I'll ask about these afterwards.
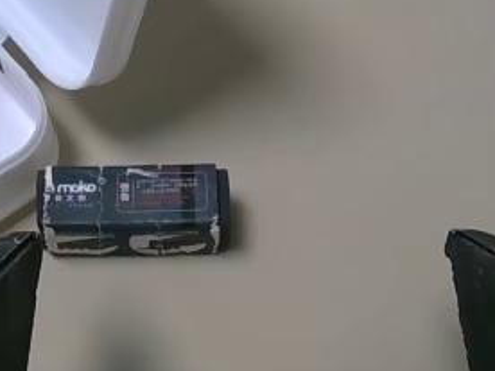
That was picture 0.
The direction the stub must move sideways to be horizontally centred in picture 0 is right.
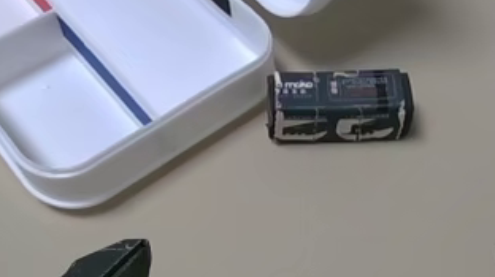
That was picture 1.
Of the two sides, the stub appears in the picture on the right.
